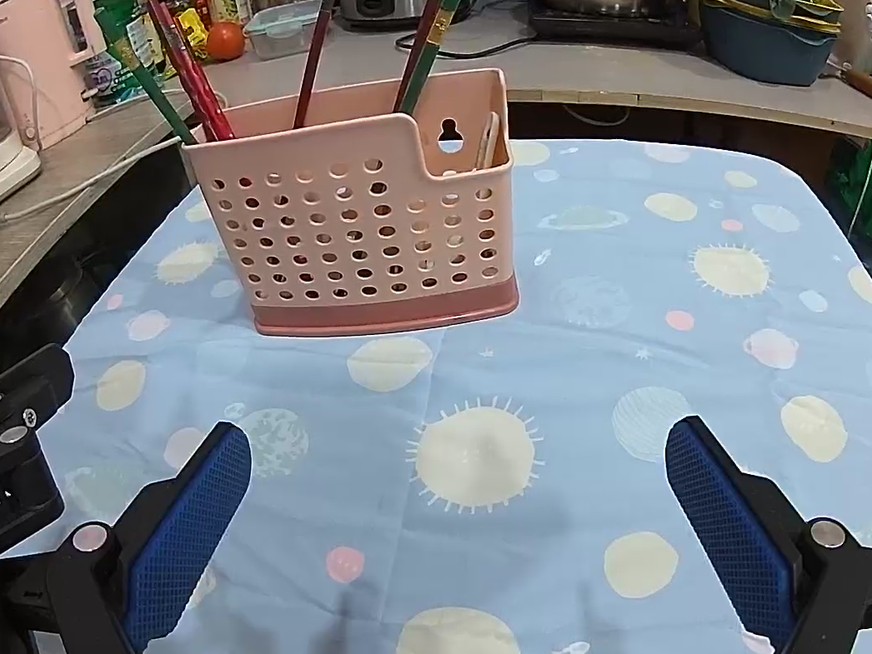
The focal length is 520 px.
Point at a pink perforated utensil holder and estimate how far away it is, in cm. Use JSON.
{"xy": [365, 218], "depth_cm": 28.5}
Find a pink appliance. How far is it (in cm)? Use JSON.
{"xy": [50, 106], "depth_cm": 52.7}
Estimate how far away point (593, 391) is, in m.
0.284
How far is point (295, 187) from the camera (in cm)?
27.0
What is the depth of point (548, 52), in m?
0.691
